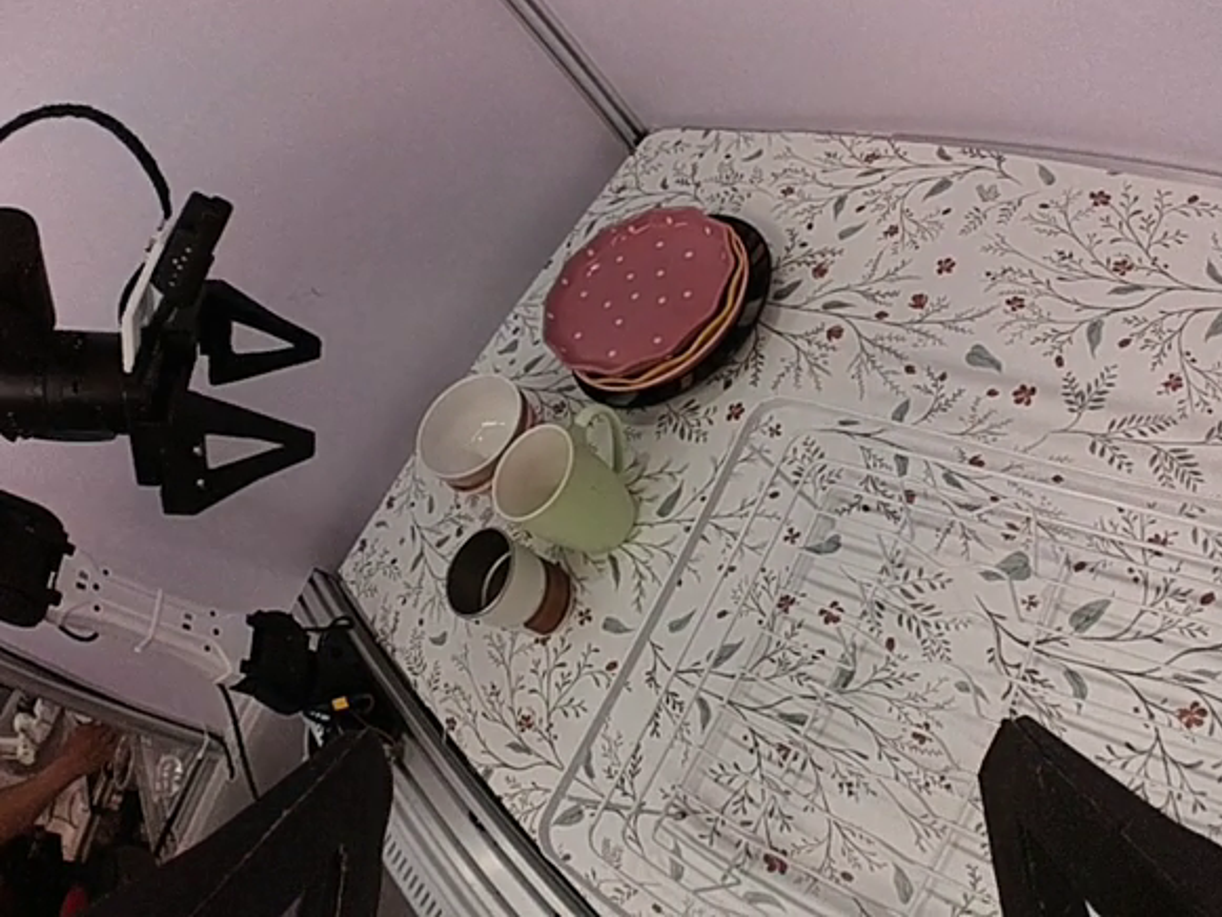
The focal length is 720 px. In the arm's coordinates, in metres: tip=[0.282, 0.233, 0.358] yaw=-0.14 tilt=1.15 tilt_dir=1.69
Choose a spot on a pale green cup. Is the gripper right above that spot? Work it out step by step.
Pale green cup: pixel (577, 491)
Going straight down, the gripper lands at: (999, 811)
Error right in the picture ≈ -0.240 m
Error up in the picture ≈ 0.251 m
Picture right, in the arm's axes = (cos(yaw), sin(yaw)) = (cos(-0.14), sin(-0.14)) = (0.990, -0.140)
Picture up, in the arm's axes = (-sin(yaw), cos(yaw)) = (0.140, 0.990)
Move = error right × picture right + error up × picture up = -0.240 × (0.990, -0.140) + 0.251 × (0.140, 0.990) = (-0.202, 0.282) m
Goal = tip + move = (0.282, 0.233) + (-0.202, 0.282) = (0.080, 0.515) m
Distance to move = √((-0.202)² + 0.282²) = 0.347 m
Lined up (within 0.02 m)? 0.347 ≥ 0.02, so no
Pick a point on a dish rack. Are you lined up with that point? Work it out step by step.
Dish rack: pixel (890, 589)
Going straight down, the gripper lands at: (999, 811)
Error right in the picture ≈ -0.046 m
Error up in the picture ≈ 0.154 m
Picture right, in the arm's axes = (cos(yaw), sin(yaw)) = (cos(-0.14), sin(-0.14)) = (0.990, -0.140)
Picture up, in the arm's axes = (-sin(yaw), cos(yaw)) = (0.140, 0.990)
Move = error right × picture right + error up × picture up = -0.046 × (0.990, -0.140) + 0.154 × (0.140, 0.990) = (-0.024, 0.159) m
Goal = tip + move = (0.282, 0.233) + (-0.024, 0.159) = (0.258, 0.392) m
Distance to move = √((-0.024)² + 0.159²) = 0.161 m
Lined up (within 0.02 m)? 0.161 ≥ 0.02, so no
